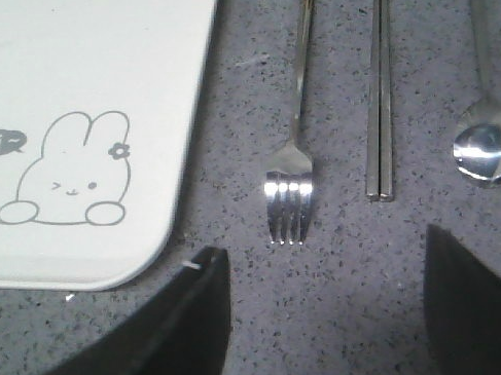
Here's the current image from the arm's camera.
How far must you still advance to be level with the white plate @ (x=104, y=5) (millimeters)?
255 mm.

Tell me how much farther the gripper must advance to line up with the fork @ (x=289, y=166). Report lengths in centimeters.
15.3 cm.

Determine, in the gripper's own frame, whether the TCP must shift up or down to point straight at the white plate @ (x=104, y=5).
Up.

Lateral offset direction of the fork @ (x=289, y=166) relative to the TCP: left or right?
Left.

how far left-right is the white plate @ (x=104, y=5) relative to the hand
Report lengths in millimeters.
Left by 150 mm.

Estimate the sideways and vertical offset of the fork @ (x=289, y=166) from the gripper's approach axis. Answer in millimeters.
Left by 21 mm, then down by 38 mm.

